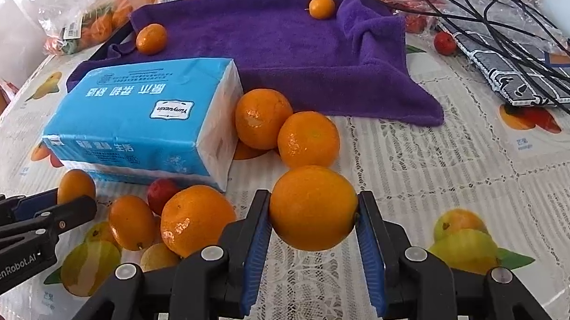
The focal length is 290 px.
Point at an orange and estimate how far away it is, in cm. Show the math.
Location: (312, 203)
Endpoints: (269, 201), (354, 215)
Span in the image = √((354 − 269)² + (215 − 201)²) = 86 px
Real span ≈ 3.2 cm
Distance from the camera = focal length × real span / span in the image = 290 × 3.2 / 86 = 10.8 cm
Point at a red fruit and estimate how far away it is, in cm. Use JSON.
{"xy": [162, 190], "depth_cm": 16.4}
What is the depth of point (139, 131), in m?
0.152
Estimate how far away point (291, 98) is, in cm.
23.2
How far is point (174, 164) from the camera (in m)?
0.161
